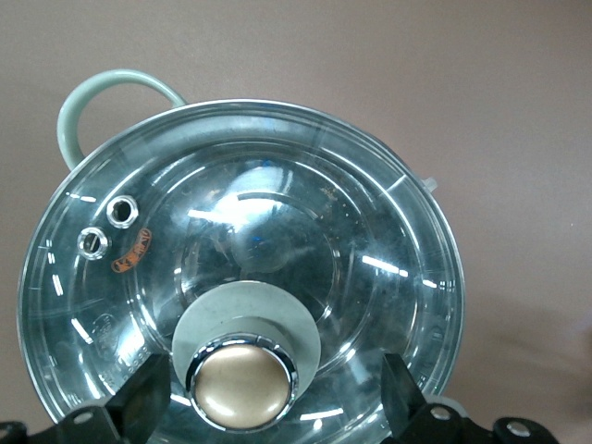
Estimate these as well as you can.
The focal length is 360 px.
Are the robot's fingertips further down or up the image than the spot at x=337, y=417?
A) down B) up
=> B)
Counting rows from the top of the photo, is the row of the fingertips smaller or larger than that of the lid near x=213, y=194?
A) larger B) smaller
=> A)
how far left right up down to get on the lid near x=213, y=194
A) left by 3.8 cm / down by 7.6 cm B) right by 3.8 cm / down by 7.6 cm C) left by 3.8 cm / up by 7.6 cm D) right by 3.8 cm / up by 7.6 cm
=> C)
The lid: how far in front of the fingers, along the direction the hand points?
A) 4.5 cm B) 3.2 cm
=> A)
